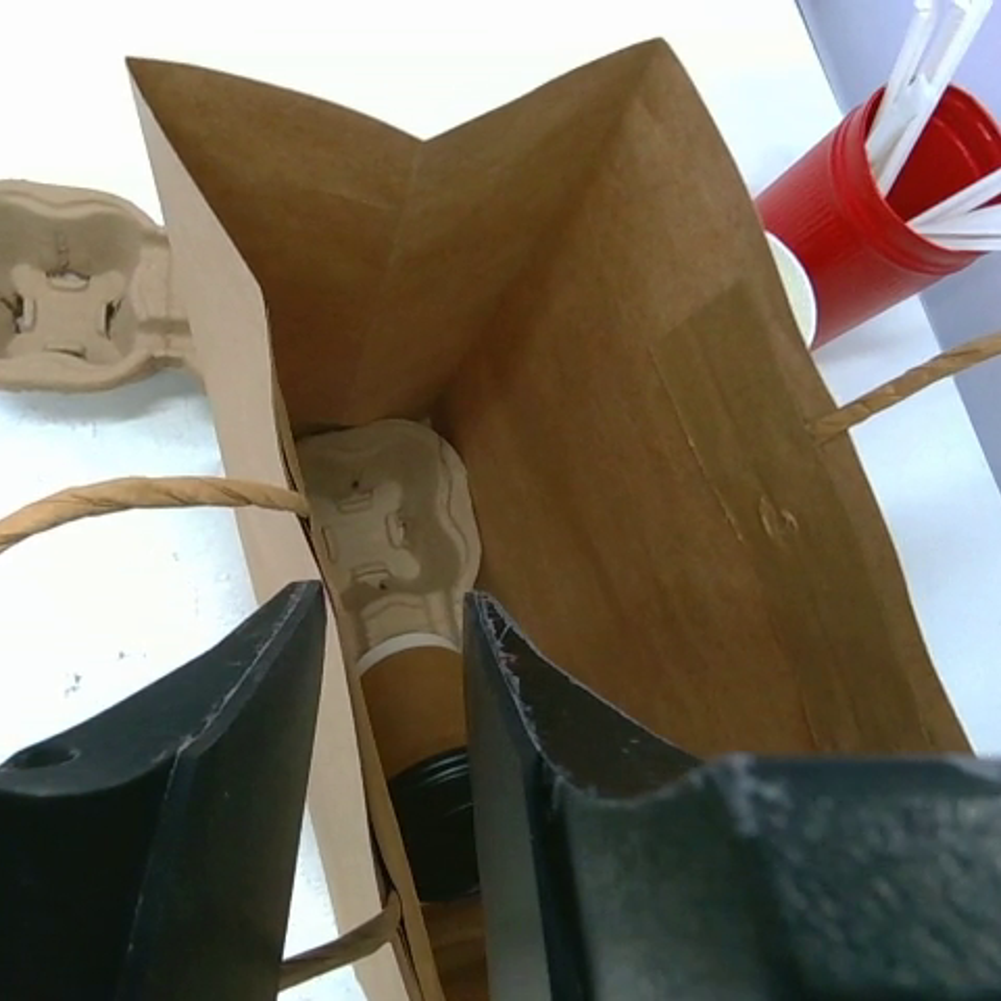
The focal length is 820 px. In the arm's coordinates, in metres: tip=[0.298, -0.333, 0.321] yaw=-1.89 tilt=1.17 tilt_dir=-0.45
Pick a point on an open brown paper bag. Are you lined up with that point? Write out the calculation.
Open brown paper bag: pixel (672, 416)
Where the gripper would land, going straight down: (252, 686)
Offset right in the picture ≈ 0.088 m
Offset up in the picture ≈ 0.062 m
Picture right, in the arm's axes = (cos(yaw), sin(yaw)) = (cos(-1.89), sin(-1.89)) = (-0.314, -0.949)
Picture up, in the arm's axes = (-sin(yaw), cos(yaw)) = (0.949, -0.314)
Move = offset right × picture right + offset up × picture up = 0.088 × (-0.314, -0.949) + 0.062 × (0.949, -0.314) = (0.031, -0.103) m
New position = tip + move = (0.298, -0.333) + (0.031, -0.103) = (0.329, -0.436) m
Distance to move = √(0.031² + (-0.103)²) = 0.108 m
Lined up (within 0.02 m)? 0.108 ≥ 0.02, so no
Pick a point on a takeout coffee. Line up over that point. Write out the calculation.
Takeout coffee: pixel (426, 730)
Where the gripper would land, going straight down: (252, 686)
Offset right in the picture ≈ 0.069 m
Offset up in the picture ≈ -0.021 m
Picture right, in the arm's axes = (cos(yaw), sin(yaw)) = (cos(-1.89), sin(-1.89)) = (-0.314, -0.949)
Picture up, in the arm's axes = (-sin(yaw), cos(yaw)) = (0.949, -0.314)
Move = offset right × picture right + offset up × picture up = 0.069 × (-0.314, -0.949) + (-0.021) × (0.949, -0.314) = (-0.042, -0.059) m
New position = tip + move = (0.298, -0.333) + (-0.042, -0.059) = (0.256, -0.392) m
Distance to move = √((-0.042)² + (-0.059)²) = 0.072 m
Lined up before the move (within 0.02 m)? 0.072 ≥ 0.02, so no
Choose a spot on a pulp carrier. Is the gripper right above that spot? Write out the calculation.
Pulp carrier: pixel (393, 532)
Where the gripper would land, going straight down: (252, 686)
Offset right in the picture ≈ 0.066 m
Offset up in the picture ≈ 0.080 m
Picture right, in the arm's axes = (cos(yaw), sin(yaw)) = (cos(-1.89), sin(-1.89)) = (-0.314, -0.949)
Picture up, in the arm's axes = (-sin(yaw), cos(yaw)) = (0.949, -0.314)
Move = offset right × picture right + offset up × picture up = 0.066 × (-0.314, -0.949) + 0.080 × (0.949, -0.314) = (0.055, -0.088) m
New position = tip + move = (0.298, -0.333) + (0.055, -0.088) = (0.353, -0.421) m
Distance to move = √(0.055² + (-0.088)²) = 0.104 m
Lined up (within 0.02 m)? 0.104 ≥ 0.02, so no
